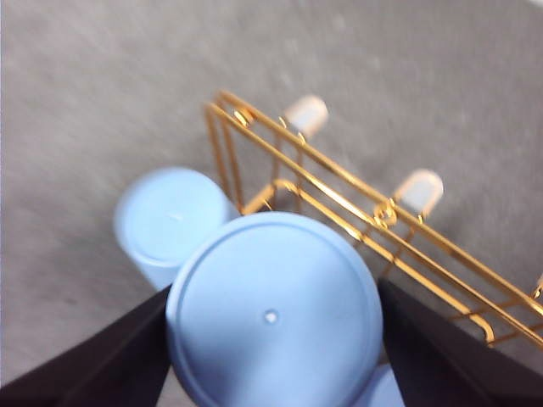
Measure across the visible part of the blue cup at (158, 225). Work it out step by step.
Real size ≈ 5.8 cm
Opposite edges: (128, 257), (207, 177)
Size in pixels = √((207 - 128)² + (257 - 177)²) = 112 px
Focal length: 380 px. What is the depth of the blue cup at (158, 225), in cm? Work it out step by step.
Distance from the camera = focal length · real size / size in pixels = 380 · 5.8 / 112 = 19.7 cm
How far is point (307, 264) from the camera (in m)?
0.105
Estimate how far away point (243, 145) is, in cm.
40.2
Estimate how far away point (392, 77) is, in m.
0.437
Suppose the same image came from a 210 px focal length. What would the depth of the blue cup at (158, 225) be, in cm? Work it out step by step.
Distance from the camera = focal length · real size / size in pixels = 210 · 5.8 / 112 = 10.9 cm
